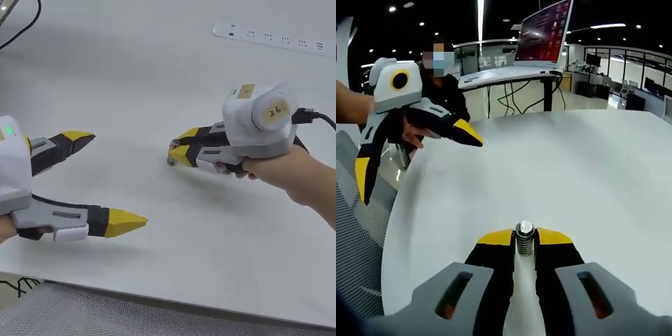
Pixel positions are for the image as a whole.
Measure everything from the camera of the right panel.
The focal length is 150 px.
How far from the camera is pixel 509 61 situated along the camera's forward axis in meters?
4.523

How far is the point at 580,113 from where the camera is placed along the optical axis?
0.454 metres

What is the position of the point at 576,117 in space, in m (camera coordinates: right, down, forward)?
(0.234, -0.167, 0.424)

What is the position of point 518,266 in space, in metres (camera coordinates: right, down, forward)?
(0.012, 0.102, 0.129)

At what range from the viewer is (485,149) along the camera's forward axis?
0.310m

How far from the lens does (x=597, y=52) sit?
3.602 meters

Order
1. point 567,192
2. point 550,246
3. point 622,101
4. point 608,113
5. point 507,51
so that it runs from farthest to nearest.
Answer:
point 507,51
point 622,101
point 608,113
point 567,192
point 550,246

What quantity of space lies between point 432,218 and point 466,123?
0.141 metres

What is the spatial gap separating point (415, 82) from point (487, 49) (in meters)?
5.966

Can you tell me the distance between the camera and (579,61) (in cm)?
409.3

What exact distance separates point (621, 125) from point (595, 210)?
1.280 feet

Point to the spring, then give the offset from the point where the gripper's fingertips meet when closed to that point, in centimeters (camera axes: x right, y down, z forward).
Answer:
(525, 241), offset (0.0, 0.3, -1.2)

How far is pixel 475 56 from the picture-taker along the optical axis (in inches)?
172.00

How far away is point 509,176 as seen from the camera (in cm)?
23.9

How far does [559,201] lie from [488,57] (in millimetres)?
6001

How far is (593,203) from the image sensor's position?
17.4cm

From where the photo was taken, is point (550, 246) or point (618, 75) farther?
point (618, 75)

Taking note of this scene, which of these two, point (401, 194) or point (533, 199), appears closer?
point (533, 199)
